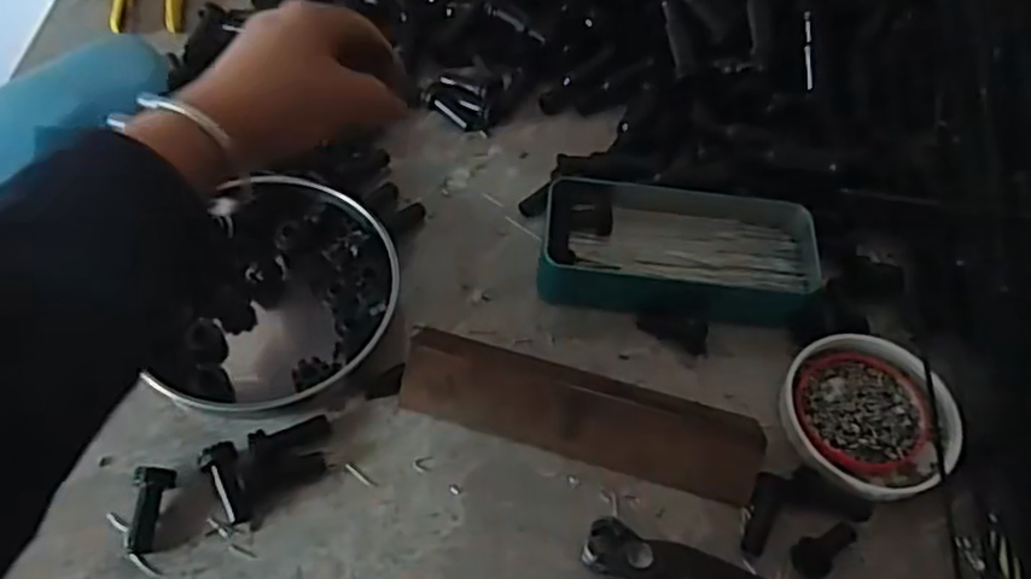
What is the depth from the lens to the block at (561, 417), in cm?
39.2
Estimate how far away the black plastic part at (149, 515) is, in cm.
36.2
